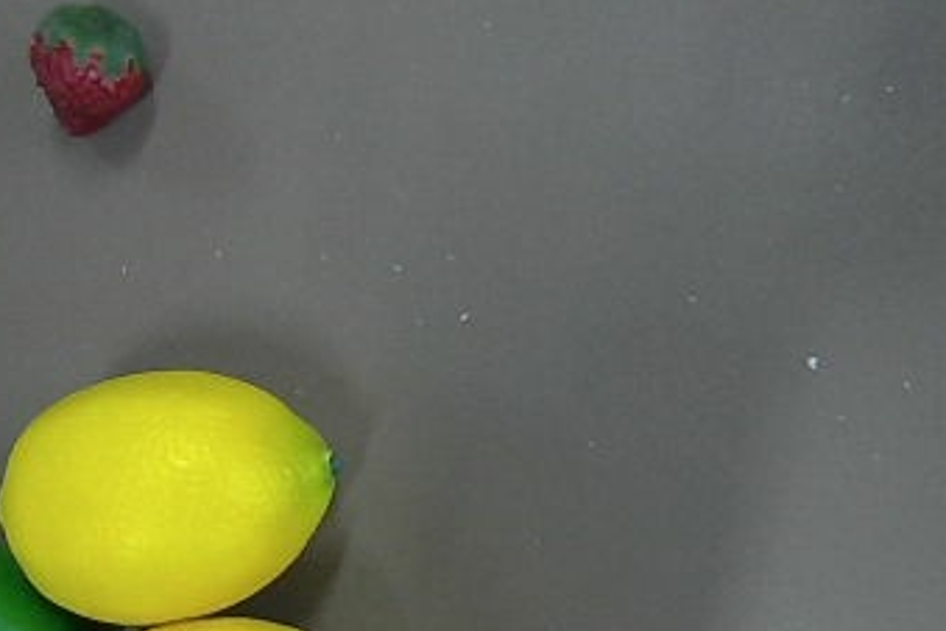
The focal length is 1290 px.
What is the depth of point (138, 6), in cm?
38.7
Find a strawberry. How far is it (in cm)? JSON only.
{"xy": [87, 57], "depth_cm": 36.0}
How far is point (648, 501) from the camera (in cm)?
35.5
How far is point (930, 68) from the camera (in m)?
0.341
